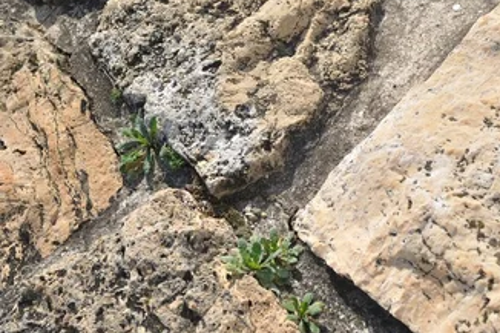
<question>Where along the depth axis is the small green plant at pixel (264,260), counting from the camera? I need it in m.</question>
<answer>0.924 meters.</answer>
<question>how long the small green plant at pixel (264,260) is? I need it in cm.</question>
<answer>6.0 centimeters.</answer>
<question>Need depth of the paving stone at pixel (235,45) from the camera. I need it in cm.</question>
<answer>105.6 centimeters.</answer>
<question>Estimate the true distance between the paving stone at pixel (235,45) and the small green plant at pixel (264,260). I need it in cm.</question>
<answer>22.2 centimeters.</answer>
